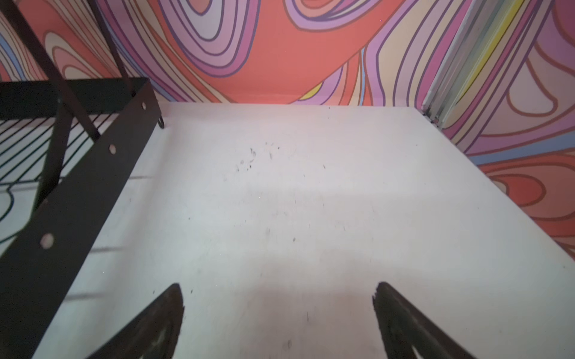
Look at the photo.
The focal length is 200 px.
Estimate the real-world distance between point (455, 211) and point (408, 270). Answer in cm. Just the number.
10.0
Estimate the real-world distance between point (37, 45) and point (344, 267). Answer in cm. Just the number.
27.2
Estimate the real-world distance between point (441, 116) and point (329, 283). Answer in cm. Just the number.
42.7
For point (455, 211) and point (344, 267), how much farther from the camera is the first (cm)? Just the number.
4.4
